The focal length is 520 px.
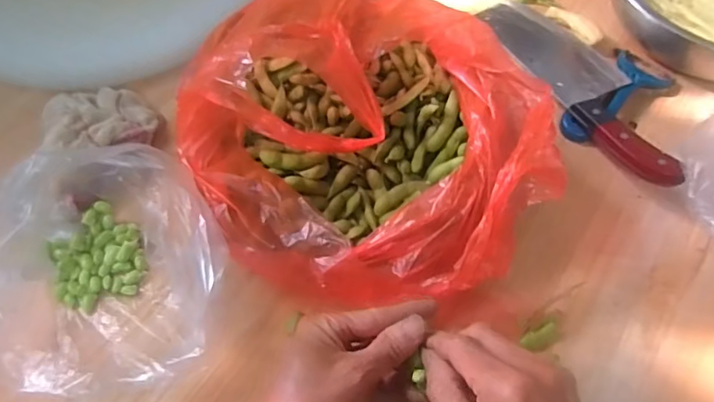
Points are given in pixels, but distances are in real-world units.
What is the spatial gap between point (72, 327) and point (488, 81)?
393mm

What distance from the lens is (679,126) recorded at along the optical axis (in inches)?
21.28

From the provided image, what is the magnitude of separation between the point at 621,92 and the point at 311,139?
333 millimetres

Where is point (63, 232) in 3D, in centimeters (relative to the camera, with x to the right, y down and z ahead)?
(-25.7, 2.7, 43.9)

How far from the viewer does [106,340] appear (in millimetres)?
408

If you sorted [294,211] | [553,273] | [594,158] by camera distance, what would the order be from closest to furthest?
[294,211], [553,273], [594,158]

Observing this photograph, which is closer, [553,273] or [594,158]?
[553,273]

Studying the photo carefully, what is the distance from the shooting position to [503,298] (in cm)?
44.6

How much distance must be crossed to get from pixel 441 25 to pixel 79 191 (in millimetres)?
340

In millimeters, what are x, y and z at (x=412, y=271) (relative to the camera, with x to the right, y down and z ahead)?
(43, 55, 404)

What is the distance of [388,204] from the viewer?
0.443m

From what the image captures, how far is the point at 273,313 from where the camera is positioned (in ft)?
1.399

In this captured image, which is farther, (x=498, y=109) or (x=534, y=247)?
(x=534, y=247)

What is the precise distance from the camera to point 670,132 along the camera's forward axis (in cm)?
53.6

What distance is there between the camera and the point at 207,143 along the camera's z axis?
429 mm

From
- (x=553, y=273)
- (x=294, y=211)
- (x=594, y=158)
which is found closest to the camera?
(x=294, y=211)

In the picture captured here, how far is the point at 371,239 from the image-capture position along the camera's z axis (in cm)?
41.1

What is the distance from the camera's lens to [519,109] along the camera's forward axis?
42.4 cm

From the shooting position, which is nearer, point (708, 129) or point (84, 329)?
point (84, 329)

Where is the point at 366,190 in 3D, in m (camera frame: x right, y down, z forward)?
(0.008, -0.009, 0.458)

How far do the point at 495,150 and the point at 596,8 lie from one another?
32.5cm

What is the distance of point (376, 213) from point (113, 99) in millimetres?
280
